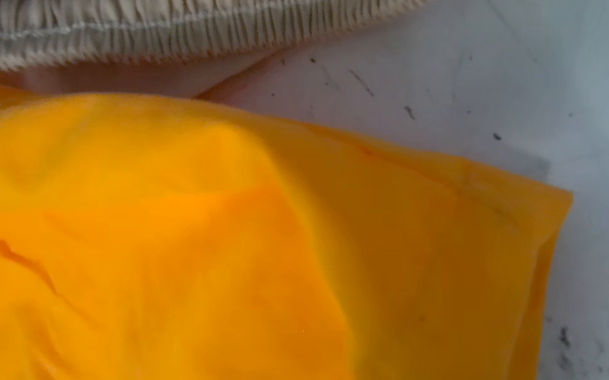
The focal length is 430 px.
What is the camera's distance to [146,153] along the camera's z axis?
4.62 inches

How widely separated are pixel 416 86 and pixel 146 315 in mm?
105

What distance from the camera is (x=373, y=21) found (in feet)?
0.338

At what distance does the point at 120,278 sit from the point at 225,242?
0.043 metres

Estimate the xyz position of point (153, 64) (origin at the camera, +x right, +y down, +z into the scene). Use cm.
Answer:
(-4.1, -3.3, 12.9)

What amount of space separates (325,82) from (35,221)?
11.0cm

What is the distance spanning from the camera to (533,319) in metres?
0.092

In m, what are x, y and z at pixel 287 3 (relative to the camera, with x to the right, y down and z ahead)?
(-0.003, -0.042, 0.106)

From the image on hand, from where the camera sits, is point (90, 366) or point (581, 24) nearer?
point (581, 24)

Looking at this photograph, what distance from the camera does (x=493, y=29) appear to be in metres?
0.096

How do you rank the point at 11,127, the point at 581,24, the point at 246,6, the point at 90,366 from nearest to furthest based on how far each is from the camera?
the point at 581,24 < the point at 246,6 < the point at 11,127 < the point at 90,366

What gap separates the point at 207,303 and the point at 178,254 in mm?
17

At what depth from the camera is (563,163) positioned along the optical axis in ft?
0.294

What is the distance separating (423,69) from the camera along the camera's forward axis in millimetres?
104

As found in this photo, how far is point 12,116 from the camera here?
0.134 metres

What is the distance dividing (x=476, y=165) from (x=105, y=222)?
0.114m

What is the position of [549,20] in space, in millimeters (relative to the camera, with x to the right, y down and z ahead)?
(56, -36, 91)

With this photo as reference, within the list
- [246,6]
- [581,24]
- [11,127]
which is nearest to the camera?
[581,24]

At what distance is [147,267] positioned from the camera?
14.1 cm

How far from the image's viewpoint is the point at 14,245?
16.6cm

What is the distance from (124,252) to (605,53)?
14.3cm

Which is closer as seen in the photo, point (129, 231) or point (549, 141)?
point (549, 141)

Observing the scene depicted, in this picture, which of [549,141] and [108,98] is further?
[108,98]
